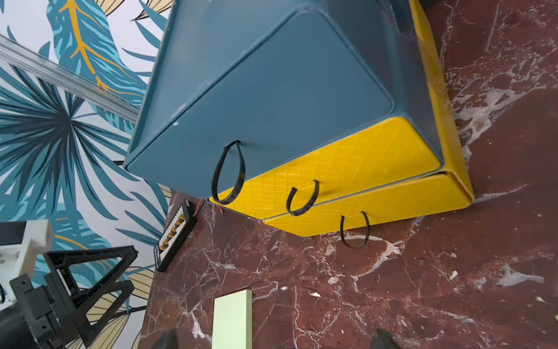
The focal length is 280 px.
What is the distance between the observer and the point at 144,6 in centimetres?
53.2

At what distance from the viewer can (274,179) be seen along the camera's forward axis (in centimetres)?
22.2

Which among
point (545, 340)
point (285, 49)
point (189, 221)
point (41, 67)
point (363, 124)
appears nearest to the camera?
point (285, 49)

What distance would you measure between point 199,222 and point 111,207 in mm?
281

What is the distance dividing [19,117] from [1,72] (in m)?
0.10

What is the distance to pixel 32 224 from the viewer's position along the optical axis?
0.31 metres

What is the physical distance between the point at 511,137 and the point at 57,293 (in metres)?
0.42

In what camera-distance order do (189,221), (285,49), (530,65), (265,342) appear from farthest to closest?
(189,221) > (265,342) > (530,65) > (285,49)

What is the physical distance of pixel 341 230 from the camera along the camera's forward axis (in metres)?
0.28

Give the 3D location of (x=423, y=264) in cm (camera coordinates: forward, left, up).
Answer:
(25.4, -13.0, -7.6)

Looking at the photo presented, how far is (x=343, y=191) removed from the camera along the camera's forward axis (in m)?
0.23

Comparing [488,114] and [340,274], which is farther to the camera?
[340,274]

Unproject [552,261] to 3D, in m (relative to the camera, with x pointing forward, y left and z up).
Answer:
(0.198, -0.190, -0.057)

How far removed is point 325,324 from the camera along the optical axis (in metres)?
0.30

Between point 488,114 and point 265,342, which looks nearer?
point 488,114

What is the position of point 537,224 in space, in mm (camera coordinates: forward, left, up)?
(211, -191, -35)

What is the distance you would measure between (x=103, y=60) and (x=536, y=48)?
29.59 inches

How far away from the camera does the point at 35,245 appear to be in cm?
30.6

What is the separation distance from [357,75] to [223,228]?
1.365 ft

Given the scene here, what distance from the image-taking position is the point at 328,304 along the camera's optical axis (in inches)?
12.03

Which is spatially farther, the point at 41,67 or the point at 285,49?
the point at 41,67

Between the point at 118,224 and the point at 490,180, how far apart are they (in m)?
0.74

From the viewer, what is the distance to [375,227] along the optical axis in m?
0.30
